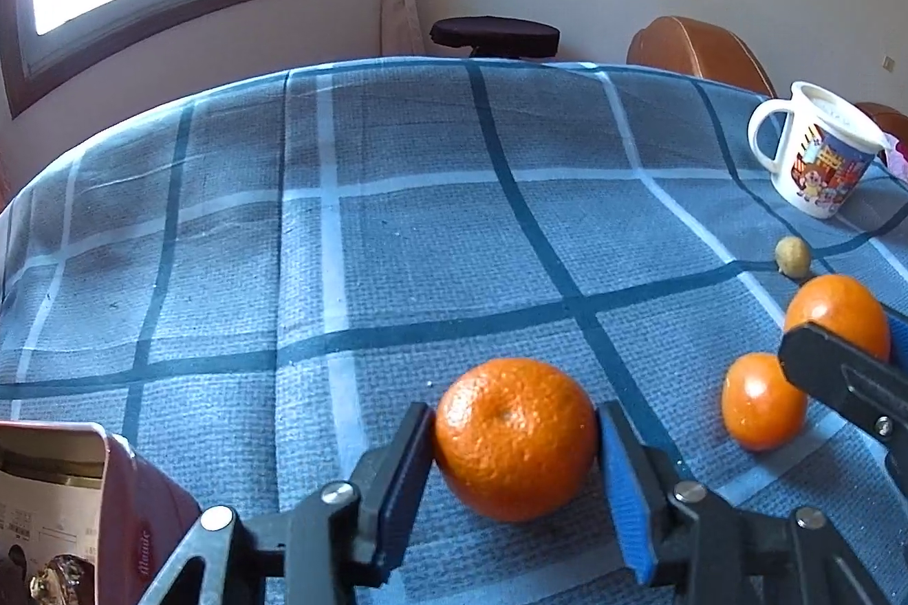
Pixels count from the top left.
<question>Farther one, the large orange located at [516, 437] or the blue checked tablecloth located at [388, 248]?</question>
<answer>the blue checked tablecloth</answer>
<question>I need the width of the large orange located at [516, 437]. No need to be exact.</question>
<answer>about 4 cm</answer>
